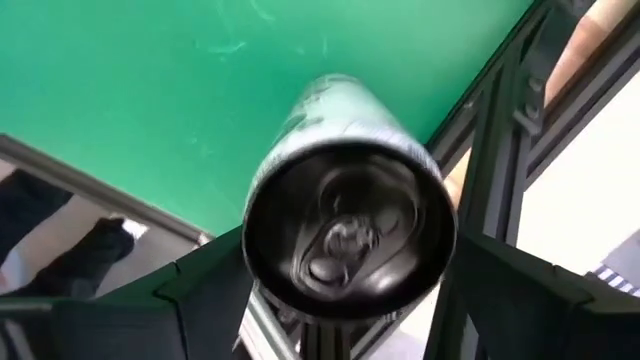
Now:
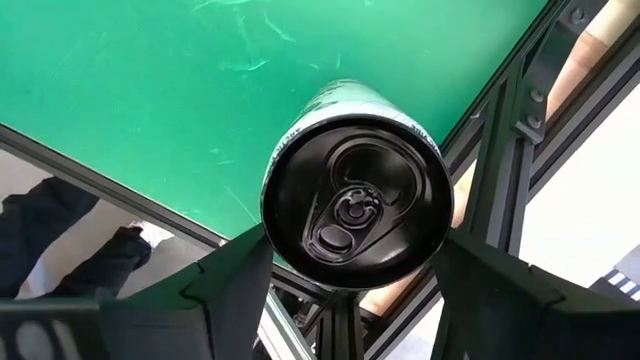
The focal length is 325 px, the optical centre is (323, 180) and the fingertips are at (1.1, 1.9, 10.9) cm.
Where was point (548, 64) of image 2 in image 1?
[547, 50]
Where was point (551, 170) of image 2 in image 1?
[551, 156]
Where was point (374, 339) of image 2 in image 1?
[358, 337]
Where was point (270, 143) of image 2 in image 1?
[254, 130]
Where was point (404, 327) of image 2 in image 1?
[389, 325]
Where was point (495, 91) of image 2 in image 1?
[489, 80]
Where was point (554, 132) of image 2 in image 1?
[553, 119]
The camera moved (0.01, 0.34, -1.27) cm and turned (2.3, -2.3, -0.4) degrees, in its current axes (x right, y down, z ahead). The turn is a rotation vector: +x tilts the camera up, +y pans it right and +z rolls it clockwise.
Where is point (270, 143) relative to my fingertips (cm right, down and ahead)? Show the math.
In image 1: (254, 130)
Lens distortion: small
With the camera's turn undone = (254, 130) rotated by (-2.3, 2.3, 0.4) degrees = (268, 143)
Parallax in x = 268 - 270 = -2 px, too small to triangulate
Depth: about 24.0 cm
Right of the camera = (x - centre x) * depth / focal length = (270 - 323) * 24.0 / 325 = -3.9 cm
Down from the camera = (y - centre y) * depth / focal length = (143 - 180) * 24.0 / 325 = -2.7 cm
Offset = (right, down, depth) - fingertips = (-3.9, -2.7, 24.0) - (1.1, 1.9, 10.9) = (-5.0, -4.6, 13.1) cm
Is that point where the fingertips would close? no
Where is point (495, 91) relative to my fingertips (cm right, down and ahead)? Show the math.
In image 1: (489, 80)
Lens distortion: small
With the camera's turn undone = (489, 80) rotated by (-2.3, 2.3, 0.4) degrees = (504, 93)
Parallax in x = 504 - 495 = 9 px, too small to triangulate
Depth: about 19.9 cm
Right of the camera: about 10.7 cm
Down from the camera: about -5.5 cm
Offset = (right, down, depth) - fingertips = (10.7, -5.5, 19.9) - (1.1, 1.9, 10.9) = (9.6, -7.4, 9.0) cm
Is that point where the fingertips would close? no
